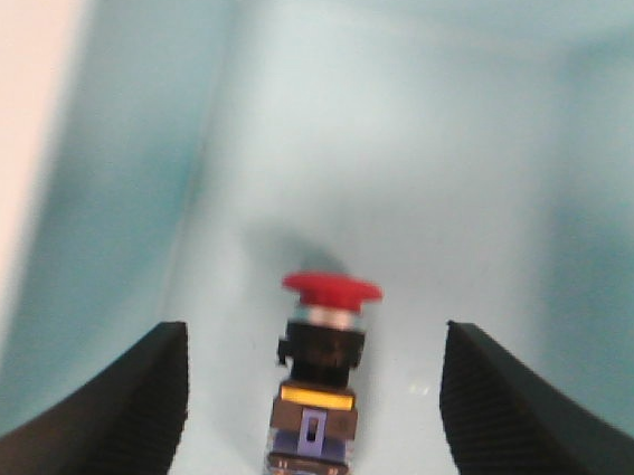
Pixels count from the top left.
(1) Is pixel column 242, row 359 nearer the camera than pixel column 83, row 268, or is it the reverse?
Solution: pixel column 83, row 268
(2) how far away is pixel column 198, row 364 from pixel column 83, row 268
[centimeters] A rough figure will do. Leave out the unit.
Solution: 8
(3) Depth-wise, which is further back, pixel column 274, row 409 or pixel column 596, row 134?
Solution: pixel column 596, row 134
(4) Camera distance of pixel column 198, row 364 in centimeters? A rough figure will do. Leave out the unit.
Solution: 24
